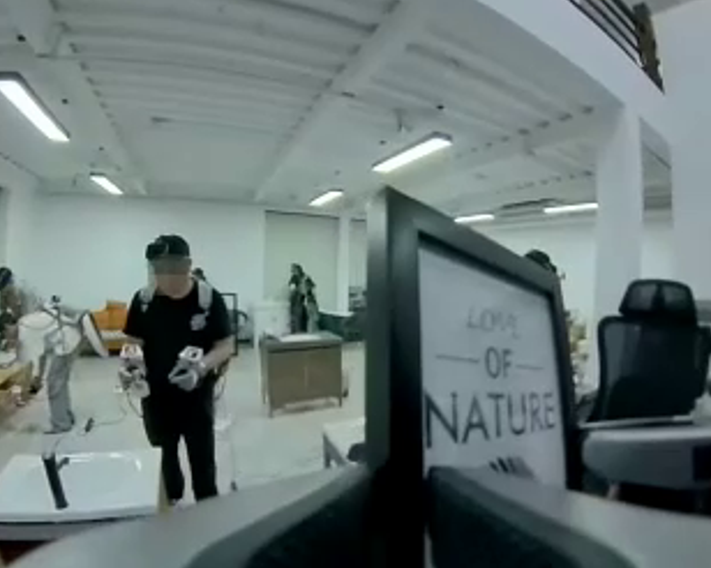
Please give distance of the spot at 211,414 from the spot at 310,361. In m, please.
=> 1.76 m
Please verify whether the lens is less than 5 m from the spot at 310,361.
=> yes
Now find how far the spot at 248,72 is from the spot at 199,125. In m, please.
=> 1.22 m
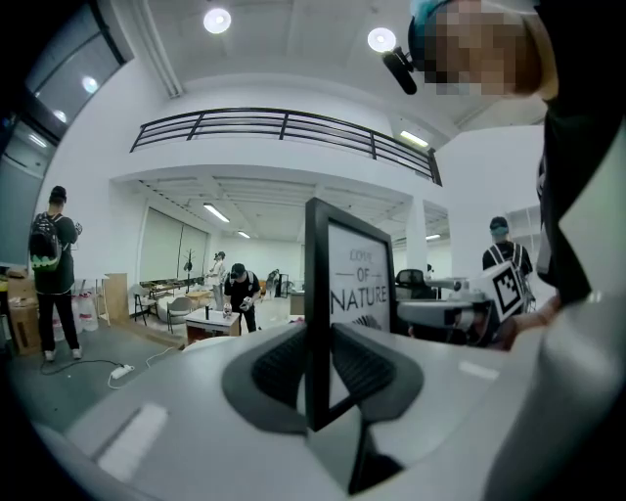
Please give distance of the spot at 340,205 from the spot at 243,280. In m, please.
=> 2.61 m
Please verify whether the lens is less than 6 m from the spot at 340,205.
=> yes
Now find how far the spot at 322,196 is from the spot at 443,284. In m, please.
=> 2.52 m
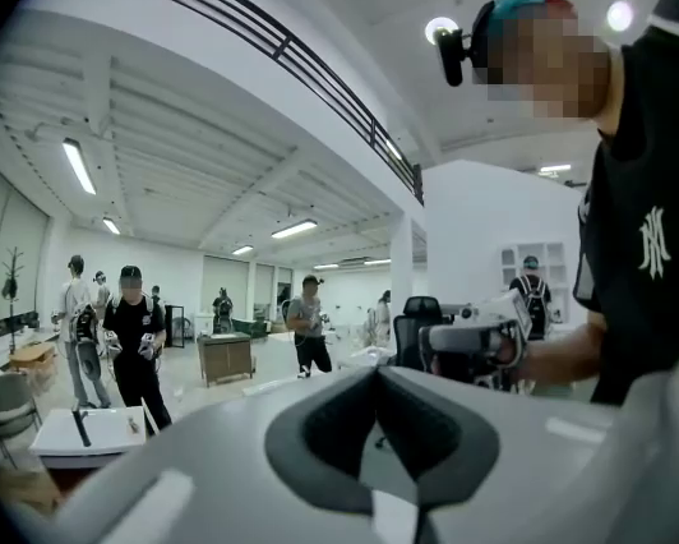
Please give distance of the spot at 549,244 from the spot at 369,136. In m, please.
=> 2.92 m
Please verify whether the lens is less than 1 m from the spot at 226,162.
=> no
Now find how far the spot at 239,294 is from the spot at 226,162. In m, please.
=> 4.63 m
